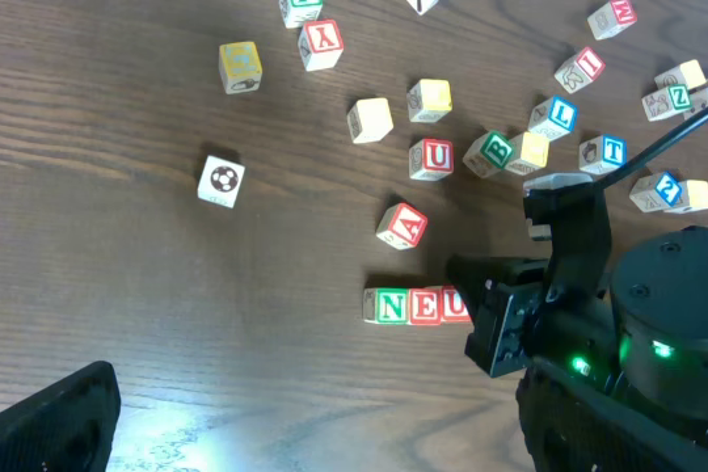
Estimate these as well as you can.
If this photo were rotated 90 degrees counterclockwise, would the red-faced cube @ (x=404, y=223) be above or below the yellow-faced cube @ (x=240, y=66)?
above
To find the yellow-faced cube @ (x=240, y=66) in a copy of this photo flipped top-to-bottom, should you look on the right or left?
left
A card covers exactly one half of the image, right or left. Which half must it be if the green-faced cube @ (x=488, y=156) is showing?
left
